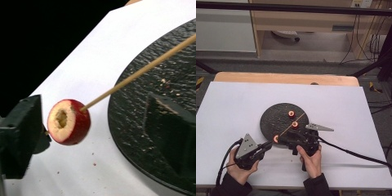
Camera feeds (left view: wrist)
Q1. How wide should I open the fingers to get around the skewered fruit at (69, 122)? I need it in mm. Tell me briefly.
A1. About 30 mm.

